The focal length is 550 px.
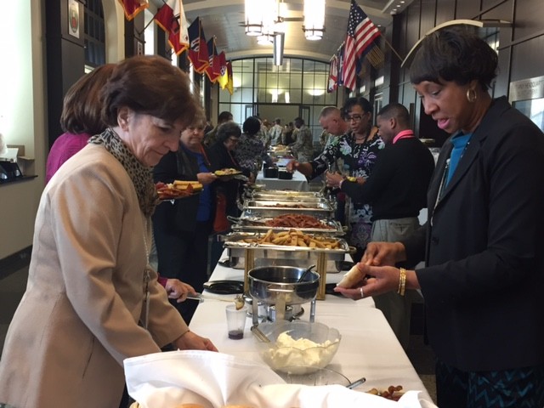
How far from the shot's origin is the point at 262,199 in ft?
14.5

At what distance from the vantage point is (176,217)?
355 cm

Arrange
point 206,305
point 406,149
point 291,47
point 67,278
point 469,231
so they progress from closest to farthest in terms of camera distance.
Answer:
1. point 67,278
2. point 469,231
3. point 206,305
4. point 406,149
5. point 291,47

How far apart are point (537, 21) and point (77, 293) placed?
14.0 ft

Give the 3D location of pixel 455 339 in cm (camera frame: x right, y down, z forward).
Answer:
(47, 35, 143)

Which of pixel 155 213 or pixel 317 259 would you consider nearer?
pixel 317 259

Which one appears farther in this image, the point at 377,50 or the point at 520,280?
the point at 377,50

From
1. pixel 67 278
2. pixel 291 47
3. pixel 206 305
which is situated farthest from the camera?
pixel 291 47

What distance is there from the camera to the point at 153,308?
1.44 meters

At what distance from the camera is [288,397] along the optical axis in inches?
35.4

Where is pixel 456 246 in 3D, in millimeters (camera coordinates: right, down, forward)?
(468, 107, 1409)

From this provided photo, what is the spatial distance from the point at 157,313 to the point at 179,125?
50cm

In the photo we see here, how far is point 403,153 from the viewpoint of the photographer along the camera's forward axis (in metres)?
3.16

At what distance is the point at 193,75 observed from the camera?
1491 centimetres

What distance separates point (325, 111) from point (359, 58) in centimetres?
212

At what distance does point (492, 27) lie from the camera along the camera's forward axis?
202 inches

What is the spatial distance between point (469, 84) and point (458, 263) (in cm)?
45

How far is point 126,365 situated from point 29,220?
16.8ft

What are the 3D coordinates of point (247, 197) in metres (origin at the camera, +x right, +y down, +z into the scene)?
(-0.19, -0.05, 4.41)

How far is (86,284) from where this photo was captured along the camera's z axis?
1141 millimetres

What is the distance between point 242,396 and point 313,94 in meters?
21.3

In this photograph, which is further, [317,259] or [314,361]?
[317,259]

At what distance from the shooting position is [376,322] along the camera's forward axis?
1.91m
